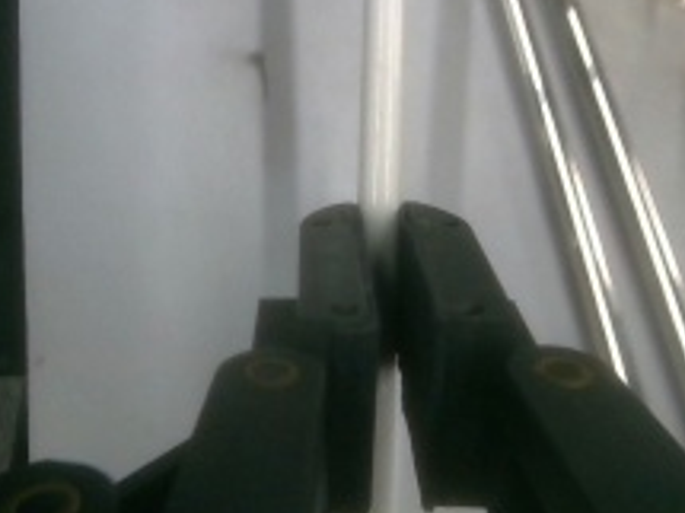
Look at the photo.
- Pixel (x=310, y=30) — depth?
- 5 inches
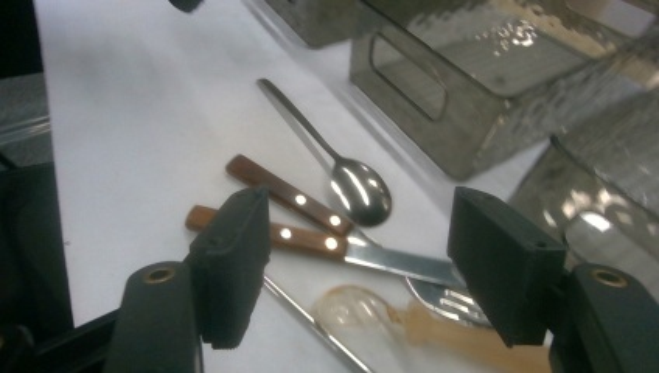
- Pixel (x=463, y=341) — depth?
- 7 inches
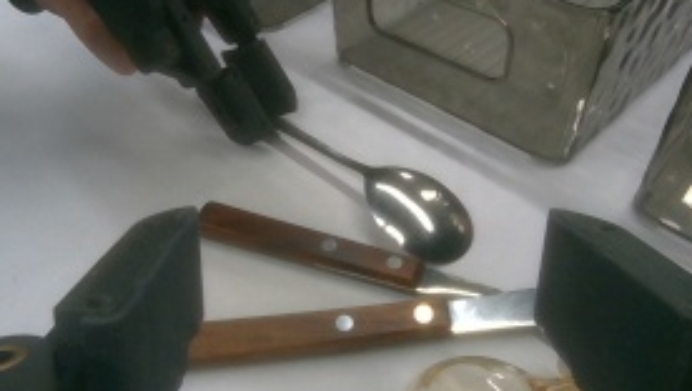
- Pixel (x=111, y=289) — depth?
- 3 inches
